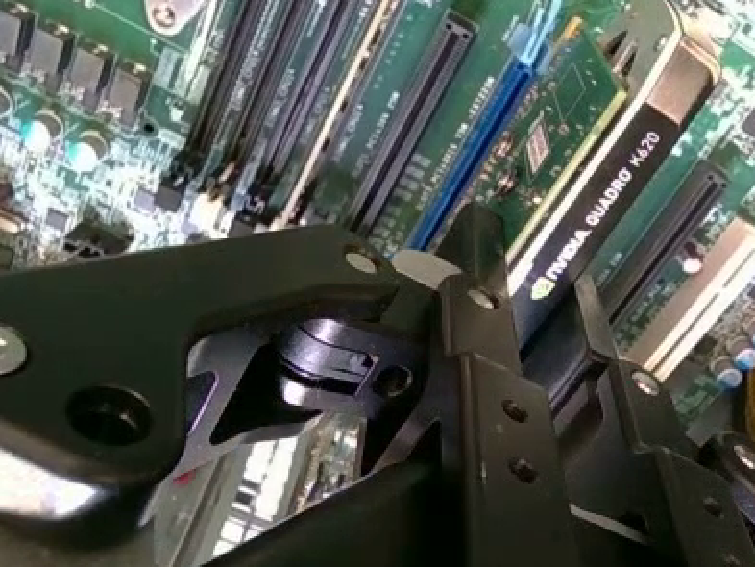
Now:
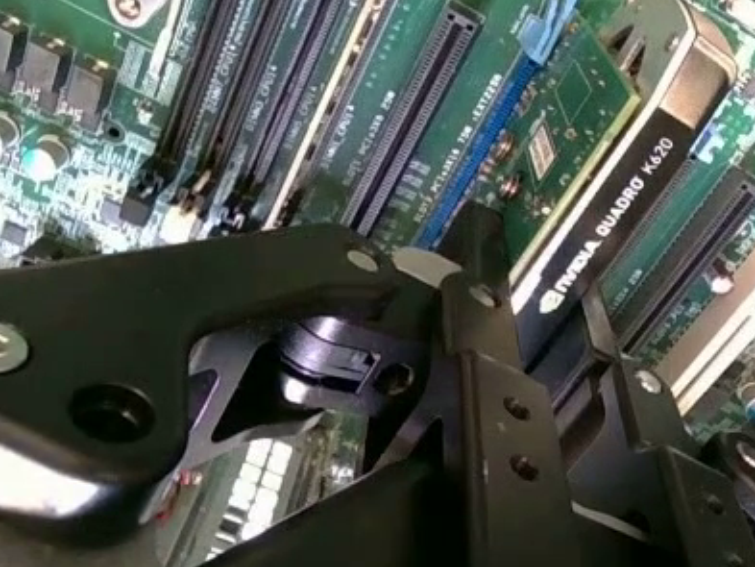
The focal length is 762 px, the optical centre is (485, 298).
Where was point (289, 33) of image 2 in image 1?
[305, 40]
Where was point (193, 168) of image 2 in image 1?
[218, 160]
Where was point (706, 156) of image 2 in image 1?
[676, 150]
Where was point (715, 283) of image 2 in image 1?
[687, 264]
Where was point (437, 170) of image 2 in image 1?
[436, 162]
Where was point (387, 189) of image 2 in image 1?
[391, 180]
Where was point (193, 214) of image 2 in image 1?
[218, 201]
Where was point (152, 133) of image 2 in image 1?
[183, 129]
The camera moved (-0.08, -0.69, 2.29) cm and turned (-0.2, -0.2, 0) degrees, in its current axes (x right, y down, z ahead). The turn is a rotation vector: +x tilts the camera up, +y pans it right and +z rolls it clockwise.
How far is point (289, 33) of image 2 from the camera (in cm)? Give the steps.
In image 1: (305, 40)
Lens distortion: small
Without the rotation = (305, 40) rotated by (0.2, 0.2, 0) degrees = (308, 37)
Shift in x = 308 − 289 = 19 px
Pixels from centre = 308 − 485 = -177 px
Depth = (focal length × move right − pixels from centre × move ahead) / shift = (762 × (-0.08) − (-177) × 2.29) / 19 = (-60.96 − (-405.33)) / 19 = 344.37 / 19 = 18.1 cm
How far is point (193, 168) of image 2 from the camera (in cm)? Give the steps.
In image 1: (218, 160)
Lens distortion: small
Without the rotation = (218, 160) rotated by (0.2, 0.2, 0) degrees = (221, 157)
Shift in x = 221 − 193 = 28 px
Pixels from centre = 221 − 485 = -264 px
Depth = (focal length × move right − pixels from centre × move ahead) / shift = (762 × (-0.08) − (-264) × 2.29) / 28 = (-60.96 − (-604.56)) / 28 = 543.6 / 28 = 19.4 cm
